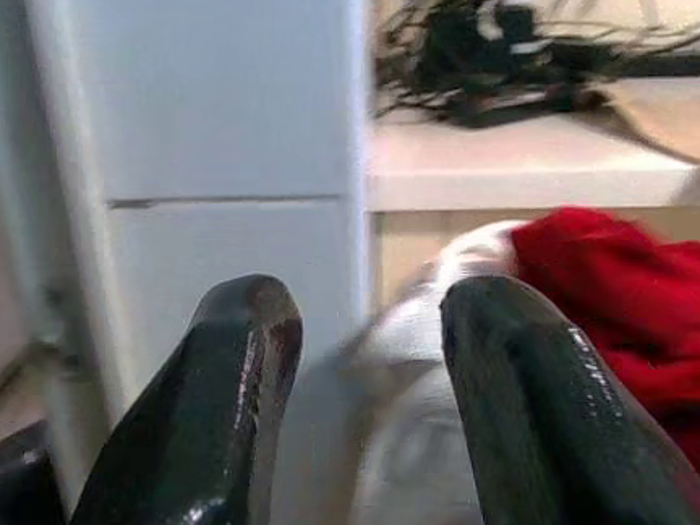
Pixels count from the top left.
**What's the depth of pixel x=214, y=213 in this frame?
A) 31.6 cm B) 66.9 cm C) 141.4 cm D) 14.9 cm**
A

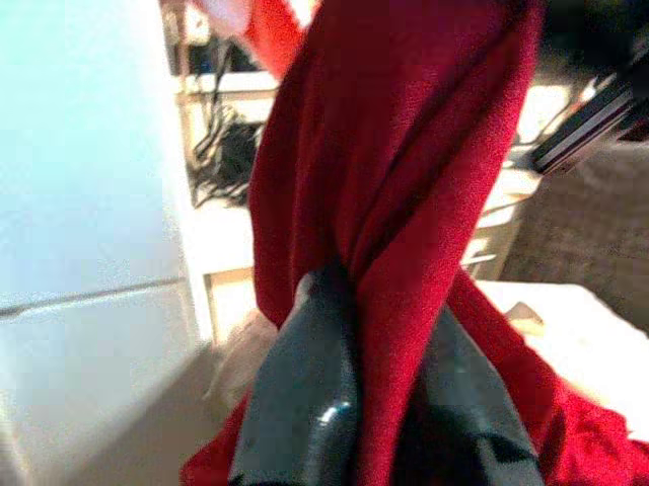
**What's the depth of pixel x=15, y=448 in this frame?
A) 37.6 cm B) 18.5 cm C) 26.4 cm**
C

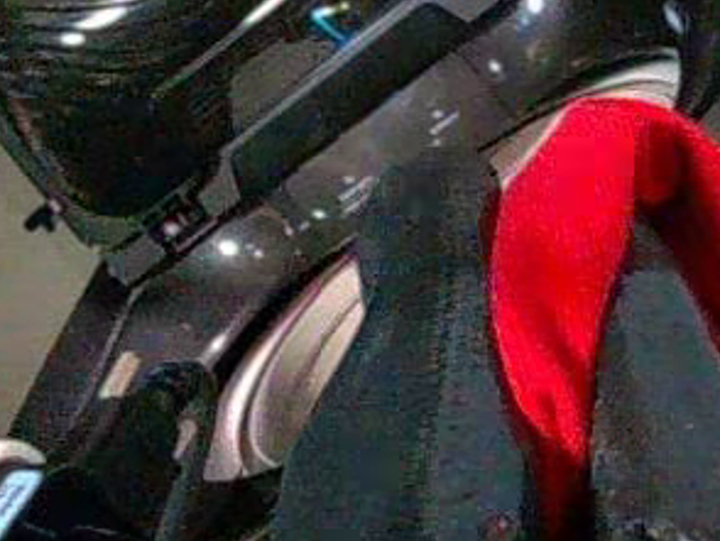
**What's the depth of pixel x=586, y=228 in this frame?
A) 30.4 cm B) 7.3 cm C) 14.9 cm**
B

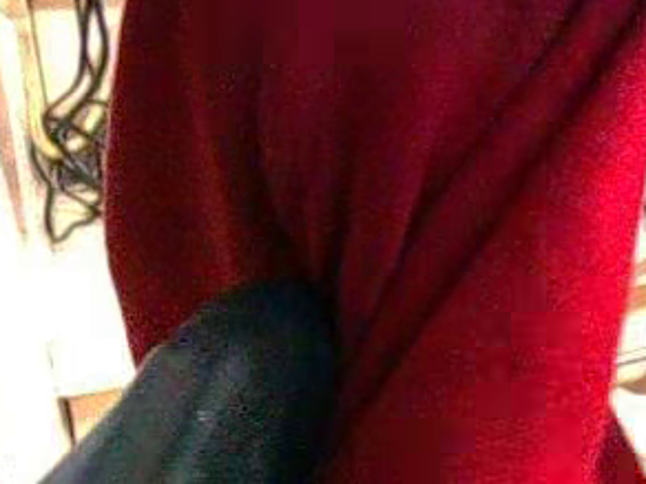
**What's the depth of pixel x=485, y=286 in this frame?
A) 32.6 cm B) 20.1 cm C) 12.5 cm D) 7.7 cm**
D

